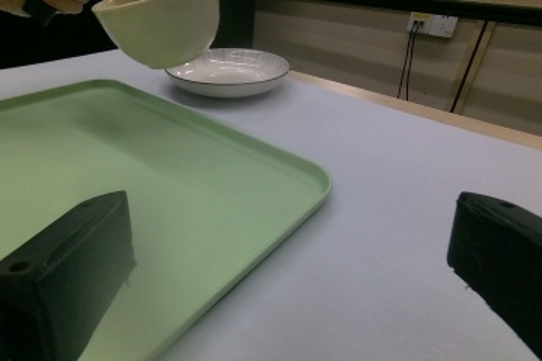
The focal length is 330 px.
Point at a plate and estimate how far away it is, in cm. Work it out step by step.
Location: (229, 71)
Edges: (167, 72), (286, 72)
Size in pixels = 286 - 167 = 119 px
Physical size ~ 16.8 cm
Distance = focal length * physical size / size in pixels = 330 * 16.8 / 119 = 46.6 cm
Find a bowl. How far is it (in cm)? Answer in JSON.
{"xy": [160, 30], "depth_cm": 28.0}
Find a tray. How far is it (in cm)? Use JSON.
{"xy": [38, 172], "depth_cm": 28.0}
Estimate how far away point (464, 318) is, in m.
0.181
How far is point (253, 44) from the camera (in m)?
1.836
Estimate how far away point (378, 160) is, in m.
0.318
